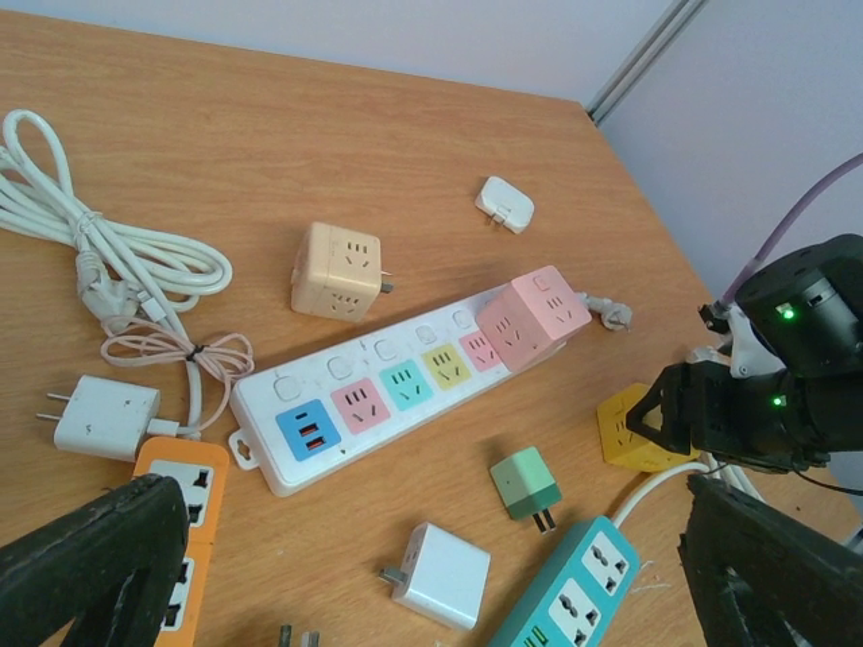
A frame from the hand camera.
What is the separation between the fingertips and the long white power strip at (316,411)? Answer in centimetres.
=> Approx. 26.9 cm.
What is the separation between the fingertips and the tan cube plug? Answer in centimetres.
=> Approx. 30.5 cm.
What is the separation between the fingertips and the pink cube at (537,310)? Answer in centimetres.
=> Approx. 33.1 cm.
